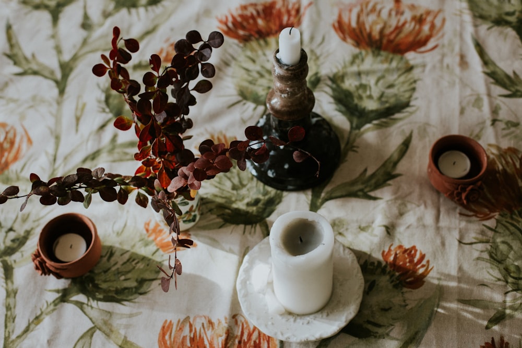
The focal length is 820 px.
> I'd like to know the distance between the white ceramic plate at (292, 323) and pixel (83, 82).
Approx. 43.9cm
> what is distance between the terracotta candle pot at (464, 182) and the brown turned wood candlestick at (289, 116)
Approx. 21.0cm
> Is the terracotta candle pot at (464, 182) at a shallower depth than pixel (72, 31)? Yes or no?
Yes
> How far from the camera would you say the brown turned wood candlestick at (289, 116) is?
Approx. 92.6cm
> dist pixel (479, 229) to pixel (72, 31)?
Approx. 60.5cm
> Need depth of the white ceramic plate at (292, 323) from the camera.
Approx. 87.5cm
> Range to pixel (83, 82)?
Approx. 108.4cm
